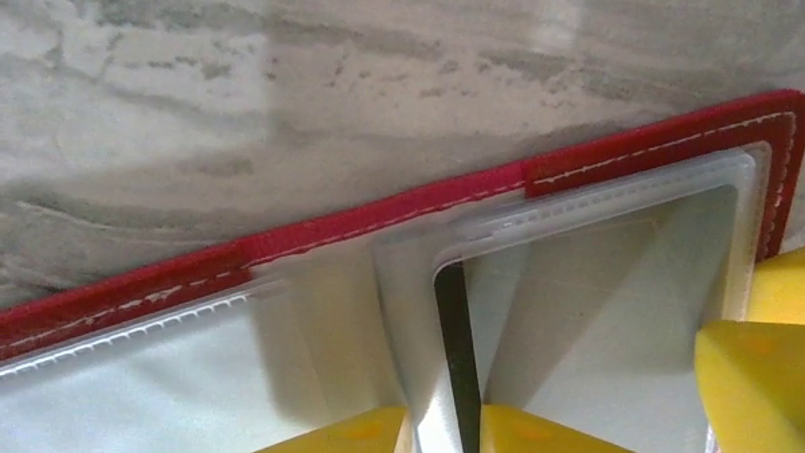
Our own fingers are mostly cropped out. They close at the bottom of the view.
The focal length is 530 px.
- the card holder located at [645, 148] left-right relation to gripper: Right.
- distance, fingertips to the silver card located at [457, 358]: 1.6 cm.
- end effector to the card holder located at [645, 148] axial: 1.6 cm.
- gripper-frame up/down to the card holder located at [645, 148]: Up by 4.7 cm.
